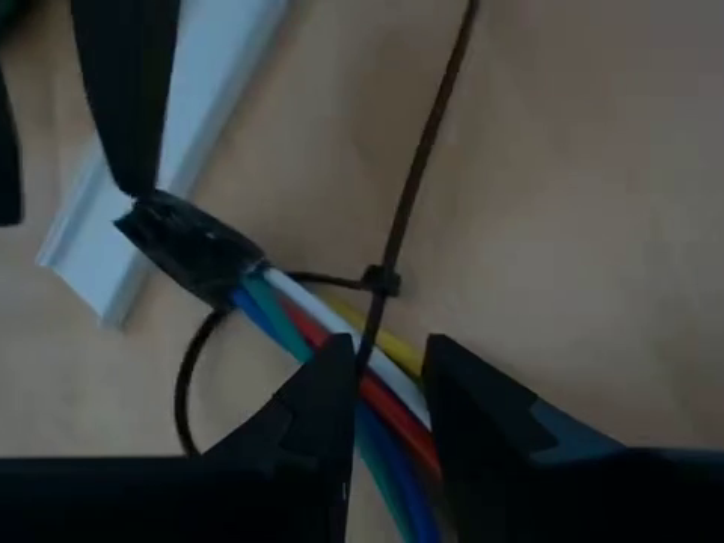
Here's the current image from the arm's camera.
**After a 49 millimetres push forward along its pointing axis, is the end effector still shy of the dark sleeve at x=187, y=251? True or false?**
false

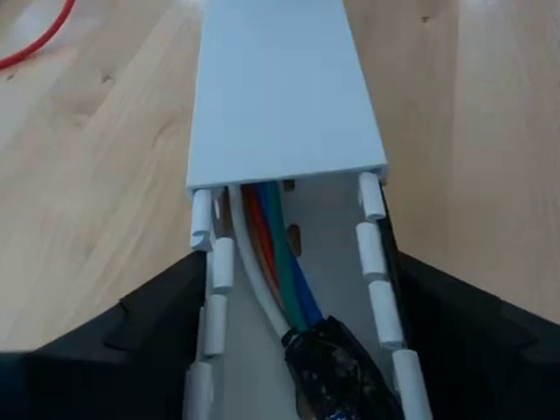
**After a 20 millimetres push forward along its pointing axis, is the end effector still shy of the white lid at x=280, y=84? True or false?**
true

